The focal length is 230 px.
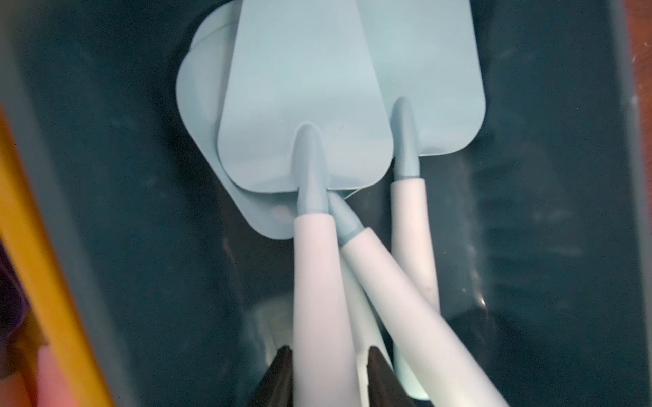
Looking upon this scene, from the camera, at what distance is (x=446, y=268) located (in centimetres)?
13.9

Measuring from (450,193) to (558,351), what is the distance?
90 millimetres

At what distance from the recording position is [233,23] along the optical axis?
10.4cm

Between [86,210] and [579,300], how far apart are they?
0.188 meters

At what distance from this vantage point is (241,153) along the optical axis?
0.332 feet

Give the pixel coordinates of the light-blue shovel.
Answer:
[310,211]

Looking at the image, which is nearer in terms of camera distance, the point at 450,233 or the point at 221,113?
the point at 221,113

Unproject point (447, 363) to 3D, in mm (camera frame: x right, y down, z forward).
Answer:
(44, 51, 83)

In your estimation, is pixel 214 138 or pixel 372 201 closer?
pixel 214 138

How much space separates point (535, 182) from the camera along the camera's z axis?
112mm

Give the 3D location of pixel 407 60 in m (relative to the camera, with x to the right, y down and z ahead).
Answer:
(0.042, -0.074, 0.117)

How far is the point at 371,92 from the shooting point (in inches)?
4.16

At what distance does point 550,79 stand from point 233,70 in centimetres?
13.8

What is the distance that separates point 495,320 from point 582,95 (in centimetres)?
11.7

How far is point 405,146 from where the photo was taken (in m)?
0.118

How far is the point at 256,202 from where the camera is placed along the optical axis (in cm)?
10.9

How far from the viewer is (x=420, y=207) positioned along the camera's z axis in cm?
11.9

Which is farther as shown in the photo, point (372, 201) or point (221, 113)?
point (372, 201)
